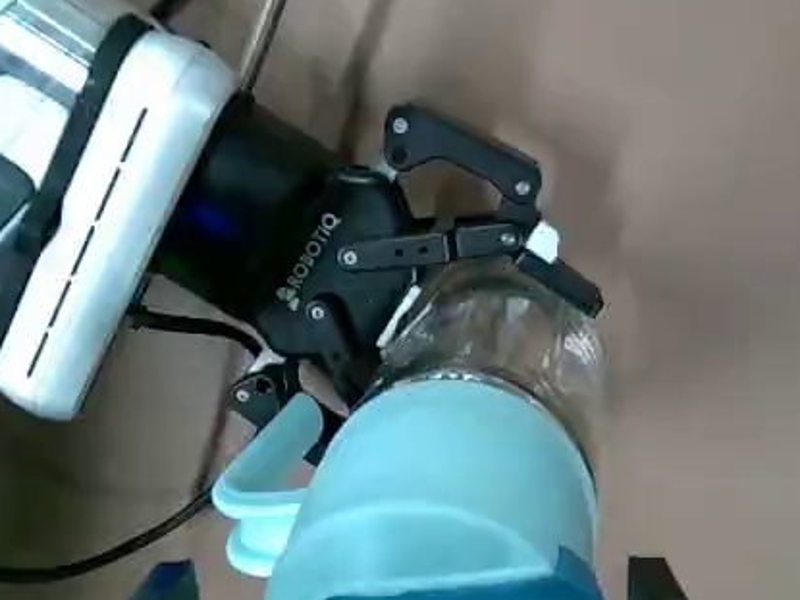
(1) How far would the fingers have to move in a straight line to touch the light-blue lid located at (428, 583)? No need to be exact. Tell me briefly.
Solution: Approximately 3 centimetres.
